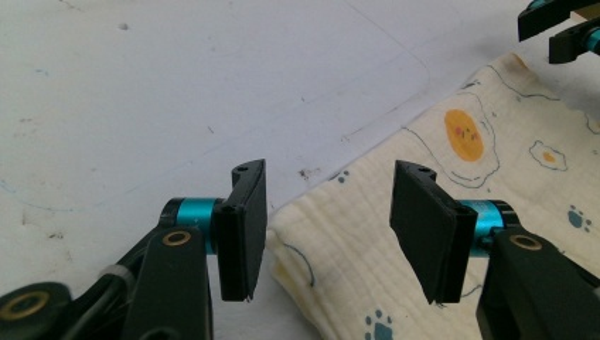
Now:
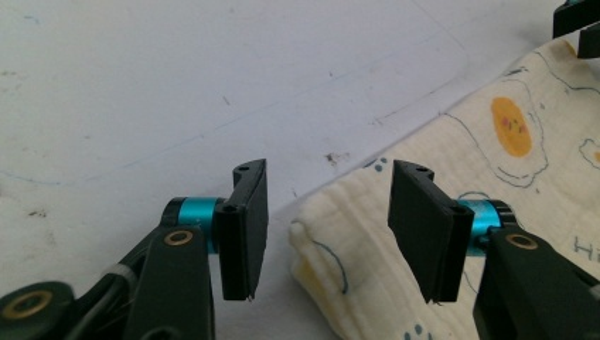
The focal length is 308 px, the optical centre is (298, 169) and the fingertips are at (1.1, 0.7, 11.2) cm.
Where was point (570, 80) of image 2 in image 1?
[522, 88]
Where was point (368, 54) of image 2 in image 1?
[336, 79]
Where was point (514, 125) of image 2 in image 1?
[466, 133]
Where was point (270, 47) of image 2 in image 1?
[248, 79]
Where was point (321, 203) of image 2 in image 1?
[291, 213]
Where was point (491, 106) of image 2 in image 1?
[445, 119]
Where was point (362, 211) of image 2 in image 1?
[328, 217]
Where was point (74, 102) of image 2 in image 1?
[81, 141]
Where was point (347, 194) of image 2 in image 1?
[313, 204]
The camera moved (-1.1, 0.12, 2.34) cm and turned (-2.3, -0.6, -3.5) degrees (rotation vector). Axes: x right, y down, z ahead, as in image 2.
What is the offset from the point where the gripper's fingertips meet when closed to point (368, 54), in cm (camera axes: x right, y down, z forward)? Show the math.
Same point in image 1: (336, 79)
Lens distortion: small
With the camera's turn undone = (336, 79) rotated by (2.3, 0.6, 3.5) degrees = (346, 68)
Parallax in x = 346 - 368 = -22 px
Pixels from centre = 346 - 298 = 48 px
Depth = (focal length × move right - pixels from centre × move ahead) / parallax = (308 × (-1.1) - 48 × 2.34) / (-22) = (-338.8 - 112.32) / (-22) = -451.12 / (-22) = 20.5 cm
Right of the camera = (x - centre x) × depth / focal length = (368 - 298) × 20.5 / 308 = 4.7 cm
Down from the camera = (y - centre y) × depth / focal length = (54 - 169) × 20.5 / 308 = -7.7 cm
Offset = (right, down, depth) - fingertips = (4.7, -7.7, 20.5) - (1.1, 0.7, 11.2) = (3.6, -8.4, 9.3) cm
Would the fingertips close on that exact spot? no
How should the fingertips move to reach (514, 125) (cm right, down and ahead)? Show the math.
Same point in image 1: (466, 133)
Lens distortion: small
With the camera's turn undone = (466, 133) rotated by (2.3, 0.6, 3.5) degrees = (473, 131)
Parallax in x = 473 - 514 = -41 px
Pixels from centre = 473 - 298 = 175 px
Depth = (focal length × move right - pixels from centre × move ahead) / parallax = (308 × (-1.1) - 175 × 2.34) / (-41) = (-338.8 - 409.5) / (-41) = -748.3 / (-41) = 18.3 cm
Right of the camera ≈ 13.0 cm
Down from the camera ≈ -2.6 cm
Offset = (right, down, depth) - fingertips = (13.0, -2.6, 18.3) - (1.1, 0.7, 11.2) = (11.9, -3.3, 7.1) cm
Would the fingertips close on that exact spot? no
